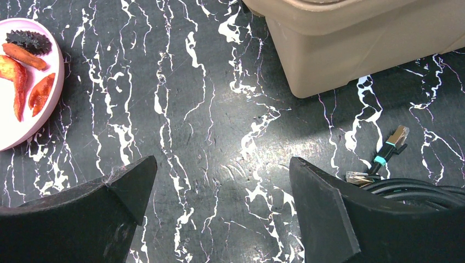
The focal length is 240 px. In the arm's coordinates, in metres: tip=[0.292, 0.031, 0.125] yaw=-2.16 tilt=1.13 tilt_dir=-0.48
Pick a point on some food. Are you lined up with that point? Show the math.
Food: at (16, 52)
Where the gripper would land if it went straight down: (248, 175)
Offset right in the image ≈ -0.306 m
Offset up in the image ≈ 0.167 m
Image right, in the arm's axes = (cos(yaw), sin(yaw)) = (cos(-2.16), sin(-2.16)) = (-0.556, -0.831)
Image up, in the arm's axes = (-sin(yaw), cos(yaw)) = (0.831, -0.556)
Move = offset right × image right + offset up × image up = -0.306 × (-0.556, -0.831) + 0.167 × (0.831, -0.556) = (0.309, 0.161) m
New position = tip + move = (0.292, 0.031) + (0.309, 0.161) = (0.601, 0.192) m
Length of the move = √(0.309² + 0.161²) = 0.348 m
Lined up (within 0.02 m)? 0.348 ≥ 0.02, so no
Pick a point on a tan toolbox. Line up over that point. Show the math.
Tan toolbox: at (342, 39)
Where the gripper would land if it went straight down: (248, 175)
Offset right in the image ≈ 0.081 m
Offset up in the image ≈ 0.076 m
Image right, in the arm's axes = (cos(yaw), sin(yaw)) = (cos(-2.16), sin(-2.16)) = (-0.556, -0.831)
Image up, in the arm's axes = (-sin(yaw), cos(yaw)) = (0.831, -0.556)
Move = offset right × image right + offset up × image up = 0.081 × (-0.556, -0.831) + 0.076 × (0.831, -0.556) = (0.018, -0.110) m
New position = tip + move = (0.292, 0.031) + (0.018, -0.110) = (0.310, -0.079) m
Length of the move = √(0.018² + (-0.110)²) = 0.111 m
Lined up before moving (within 0.02 m)? 0.111 ≥ 0.02, so no
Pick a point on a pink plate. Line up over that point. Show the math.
Pink plate: at (16, 131)
Where the gripper would land if it went straight down: (248, 175)
Offset right in the image ≈ -0.319 m
Offset up in the image ≈ 0.066 m
Image right, in the arm's axes = (cos(yaw), sin(yaw)) = (cos(-2.16), sin(-2.16)) = (-0.556, -0.831)
Image up, in the arm's axes = (-sin(yaw), cos(yaw)) = (0.831, -0.556)
Move = offset right × image right + offset up × image up = -0.319 × (-0.556, -0.831) + 0.066 × (0.831, -0.556) = (0.232, 0.228) m
New position = tip + move = (0.292, 0.031) + (0.232, 0.228) = (0.524, 0.259) m
Length of the move = √(0.232² + 0.228²) = 0.325 m
Lined up before moving (within 0.02 m)? 0.325 ≥ 0.02, so no
